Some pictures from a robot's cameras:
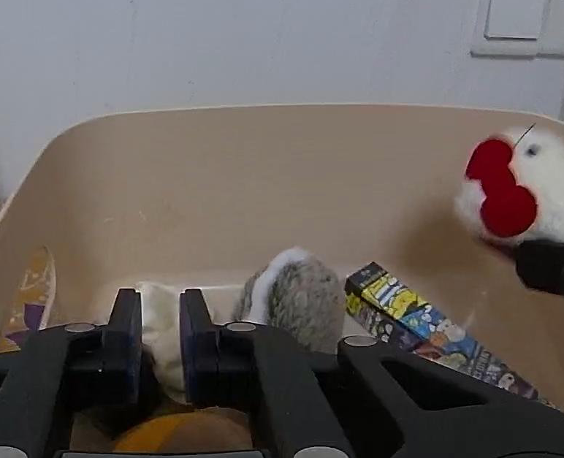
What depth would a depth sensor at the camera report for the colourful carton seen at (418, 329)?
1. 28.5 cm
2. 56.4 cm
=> 1
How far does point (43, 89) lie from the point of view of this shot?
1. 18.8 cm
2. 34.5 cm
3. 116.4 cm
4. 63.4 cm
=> 2
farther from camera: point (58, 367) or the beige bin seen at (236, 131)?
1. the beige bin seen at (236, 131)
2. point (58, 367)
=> 1
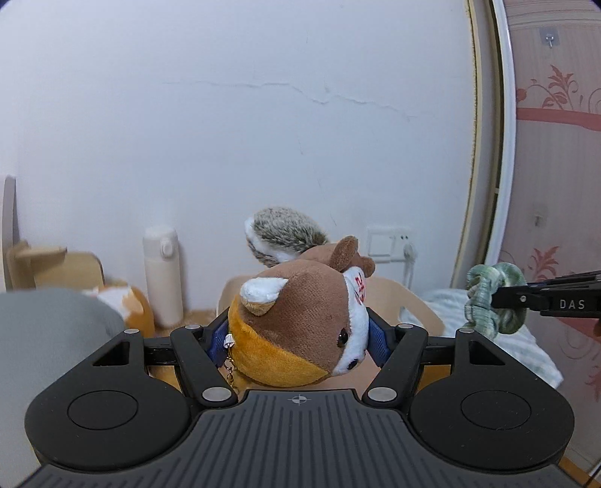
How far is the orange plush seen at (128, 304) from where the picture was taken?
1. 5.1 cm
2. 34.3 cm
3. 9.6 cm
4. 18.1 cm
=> 2
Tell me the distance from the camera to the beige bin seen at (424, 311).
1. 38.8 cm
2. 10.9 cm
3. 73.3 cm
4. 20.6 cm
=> 1
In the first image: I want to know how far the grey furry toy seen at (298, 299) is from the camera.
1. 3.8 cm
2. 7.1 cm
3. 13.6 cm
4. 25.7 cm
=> 4
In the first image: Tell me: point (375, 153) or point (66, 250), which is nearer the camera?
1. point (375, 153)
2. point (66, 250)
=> 2
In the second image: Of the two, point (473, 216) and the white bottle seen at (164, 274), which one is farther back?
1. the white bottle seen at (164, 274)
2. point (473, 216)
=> 2
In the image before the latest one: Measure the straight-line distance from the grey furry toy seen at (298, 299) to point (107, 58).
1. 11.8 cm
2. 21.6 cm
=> 2
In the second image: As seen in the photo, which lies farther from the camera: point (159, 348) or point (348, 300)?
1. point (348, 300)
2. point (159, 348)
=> 1
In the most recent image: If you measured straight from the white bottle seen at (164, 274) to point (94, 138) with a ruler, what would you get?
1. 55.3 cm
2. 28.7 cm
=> 2
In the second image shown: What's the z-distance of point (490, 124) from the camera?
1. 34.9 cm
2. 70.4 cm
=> 2
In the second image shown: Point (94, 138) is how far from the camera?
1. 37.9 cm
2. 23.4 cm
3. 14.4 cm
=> 1
